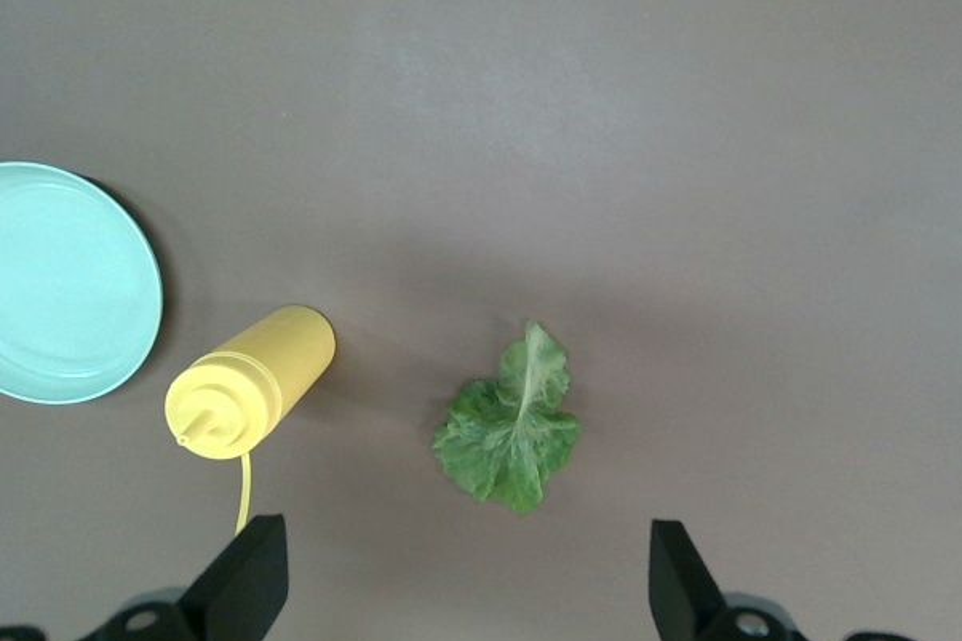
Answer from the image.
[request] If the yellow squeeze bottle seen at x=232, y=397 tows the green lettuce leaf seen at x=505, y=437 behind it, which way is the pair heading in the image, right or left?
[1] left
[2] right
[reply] 1
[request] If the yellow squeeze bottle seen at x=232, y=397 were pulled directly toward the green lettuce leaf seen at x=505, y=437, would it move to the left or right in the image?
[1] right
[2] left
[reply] 1
